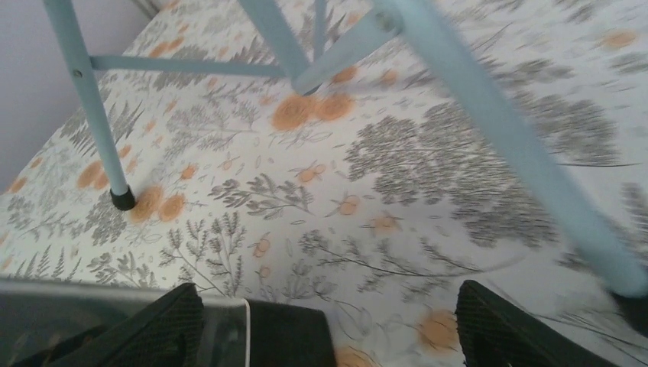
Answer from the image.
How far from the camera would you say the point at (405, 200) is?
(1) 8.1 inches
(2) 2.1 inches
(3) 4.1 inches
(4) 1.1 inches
1
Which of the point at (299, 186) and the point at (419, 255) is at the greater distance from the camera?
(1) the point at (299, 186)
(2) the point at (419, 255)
1
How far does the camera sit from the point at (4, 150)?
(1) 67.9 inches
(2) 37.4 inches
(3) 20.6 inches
3
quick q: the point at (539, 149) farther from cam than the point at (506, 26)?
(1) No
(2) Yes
1
